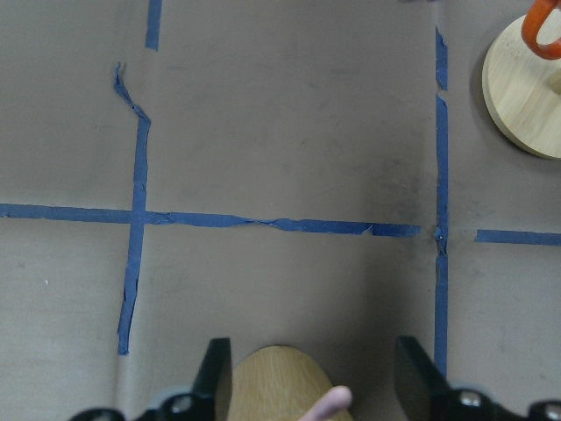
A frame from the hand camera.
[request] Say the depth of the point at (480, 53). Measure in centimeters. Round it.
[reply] 34 cm
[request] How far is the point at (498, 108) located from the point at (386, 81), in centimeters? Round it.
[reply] 9 cm
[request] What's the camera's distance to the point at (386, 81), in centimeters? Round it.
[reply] 33 cm
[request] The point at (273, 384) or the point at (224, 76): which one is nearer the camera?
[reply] The point at (273, 384)
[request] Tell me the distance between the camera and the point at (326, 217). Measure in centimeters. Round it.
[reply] 32 cm
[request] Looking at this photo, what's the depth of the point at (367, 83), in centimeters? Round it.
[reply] 33 cm
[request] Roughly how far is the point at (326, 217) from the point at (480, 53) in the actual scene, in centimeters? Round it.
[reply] 19 cm
